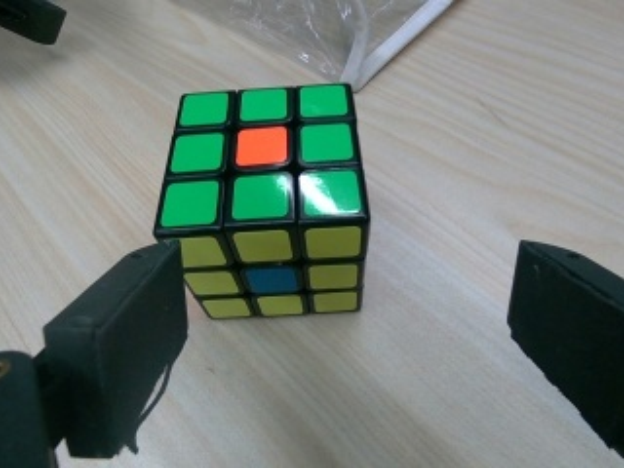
Input: Does pixel (x=426, y=190) lie farther from the camera than pixel (x=73, y=367)?
Output: yes
Input: Does pixel (x=361, y=361) lie farther from the camera than pixel (x=254, y=67)?
Output: no
Input: Does pixel (x=10, y=133) lie farther from the camera than pixel (x=396, y=211)?
Output: yes
Input: What depth would a depth sensor at the camera report for pixel (x=453, y=151)? Measure in mm.
Output: Along the camera's viewing axis, pixel (x=453, y=151) is 194 mm out.
Input: Distance of pixel (x=396, y=211) relative to pixel (x=73, y=367)? Measure in mm.
Output: The distance of pixel (x=73, y=367) from pixel (x=396, y=211) is about 137 mm.
Input: If you stretched a string from pixel (x=10, y=133) straight to pixel (x=361, y=361), how long would it be? Measure in mm.
Output: A string stretched from pixel (x=10, y=133) to pixel (x=361, y=361) would measure 214 mm.
